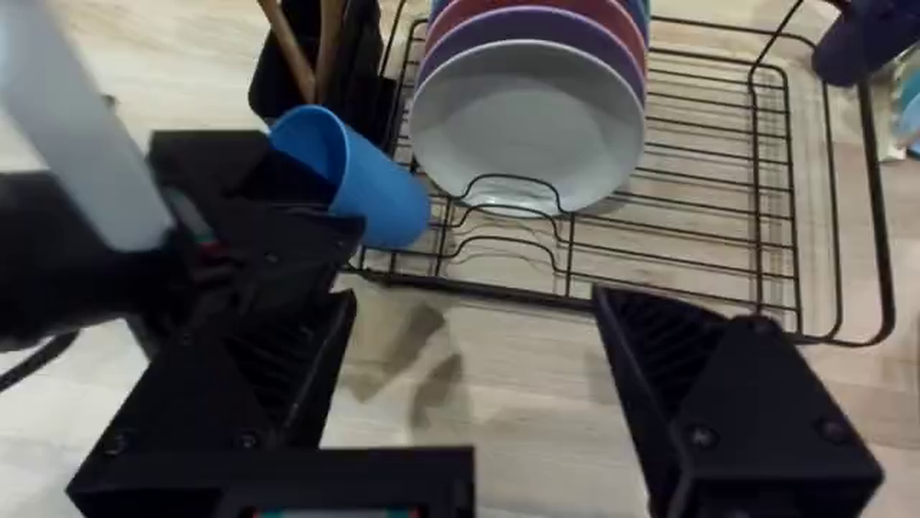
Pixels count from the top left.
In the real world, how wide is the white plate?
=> 170 mm.
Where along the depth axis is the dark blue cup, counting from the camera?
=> 456 mm.
